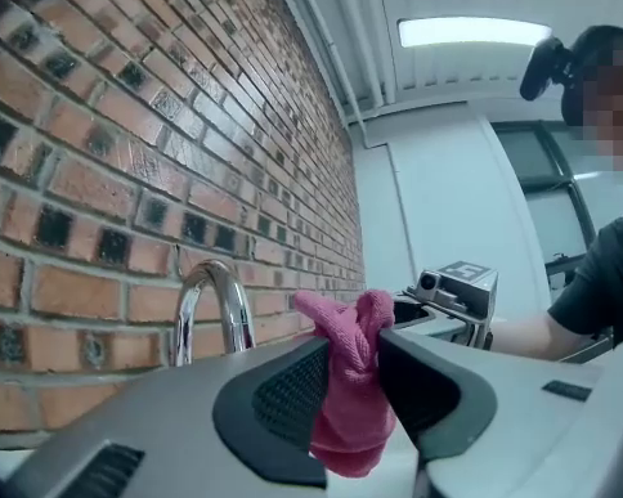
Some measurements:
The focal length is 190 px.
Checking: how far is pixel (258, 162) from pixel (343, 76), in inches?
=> 53.3 inches
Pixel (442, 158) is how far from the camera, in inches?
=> 55.3 inches
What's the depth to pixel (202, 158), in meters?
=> 0.336 meters
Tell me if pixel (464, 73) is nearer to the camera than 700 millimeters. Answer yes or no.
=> no
